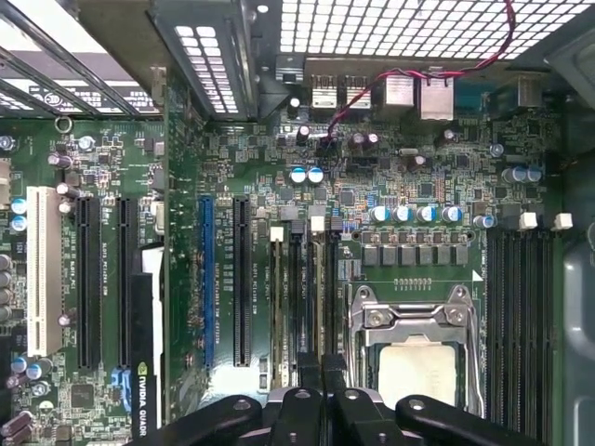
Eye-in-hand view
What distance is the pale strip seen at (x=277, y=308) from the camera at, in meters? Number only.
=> 0.203
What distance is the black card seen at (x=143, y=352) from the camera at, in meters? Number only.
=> 0.132
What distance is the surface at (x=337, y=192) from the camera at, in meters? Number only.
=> 0.206
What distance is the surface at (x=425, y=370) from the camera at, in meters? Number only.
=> 0.202
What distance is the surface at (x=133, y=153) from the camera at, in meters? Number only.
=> 0.200
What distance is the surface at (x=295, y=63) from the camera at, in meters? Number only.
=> 0.174
